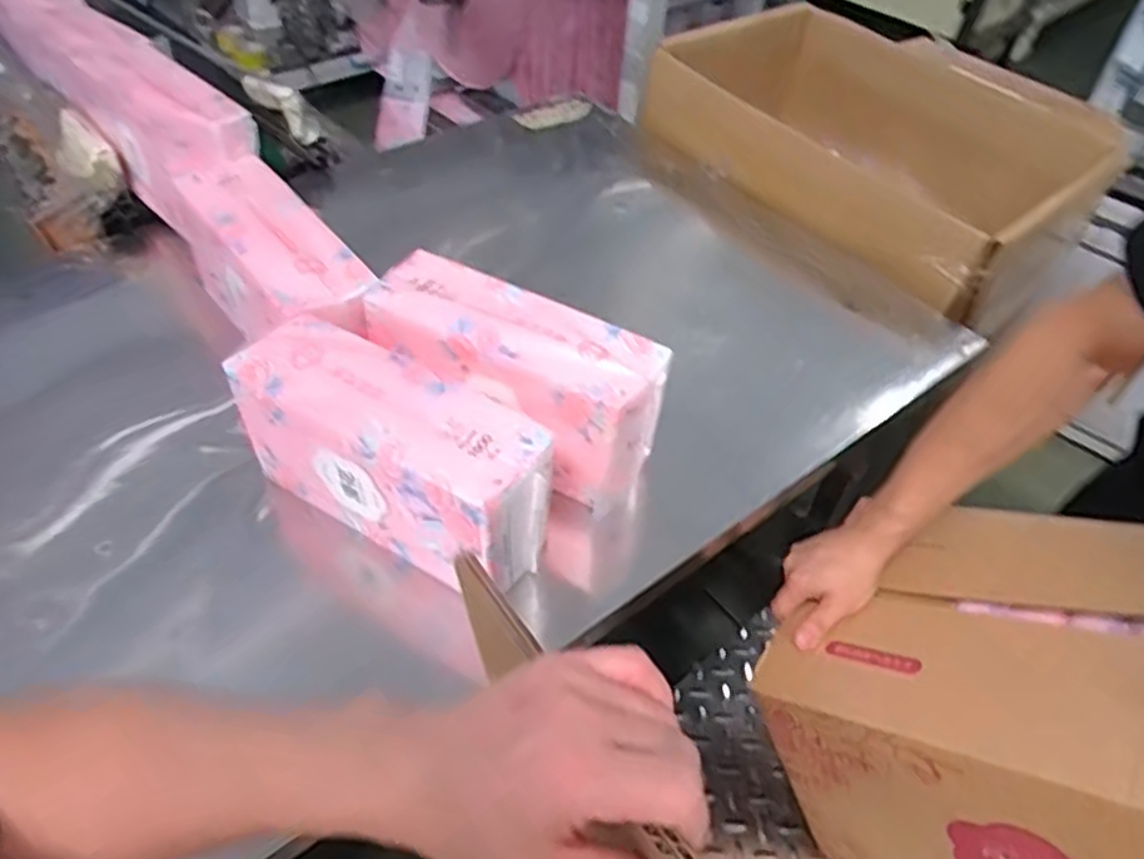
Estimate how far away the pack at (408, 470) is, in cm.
63.0
